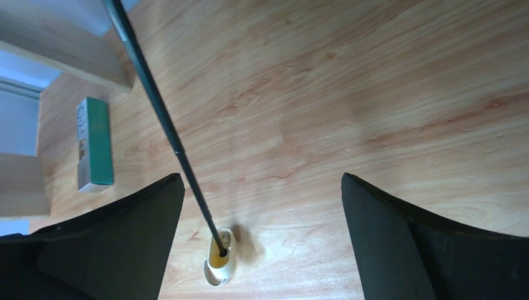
Relative to the TCP, is the thin black shaft off to the right? (yes/no)
no
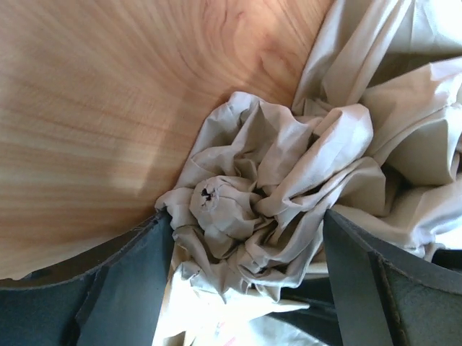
Relative to the TCP, is the fabric at (410, 138) off to the right? (yes/no)
yes
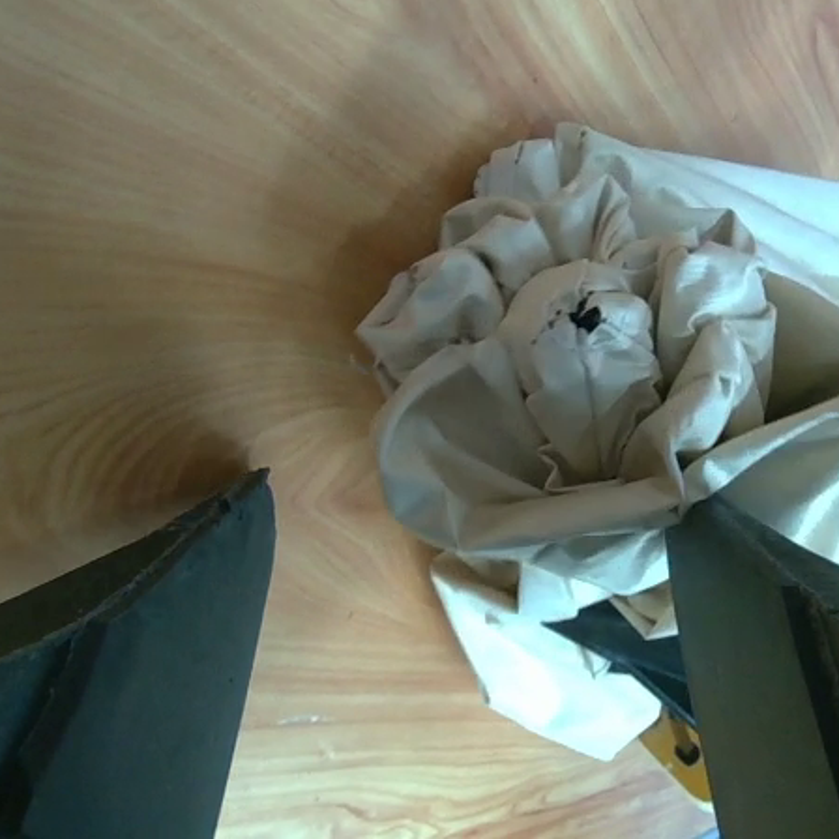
Relative to the TCP, is the fabric at (663, 341) off to the right? (yes/no)
yes
